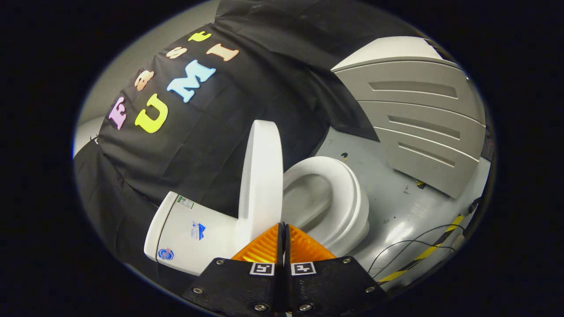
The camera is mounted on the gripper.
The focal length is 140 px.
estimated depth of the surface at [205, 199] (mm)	1054
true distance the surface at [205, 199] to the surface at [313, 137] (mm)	1139
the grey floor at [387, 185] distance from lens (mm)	593
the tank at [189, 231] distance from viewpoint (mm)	338
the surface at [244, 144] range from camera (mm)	1075
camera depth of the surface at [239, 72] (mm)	880
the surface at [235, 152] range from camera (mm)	1065
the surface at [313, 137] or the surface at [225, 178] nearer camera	surface at [225, 178]
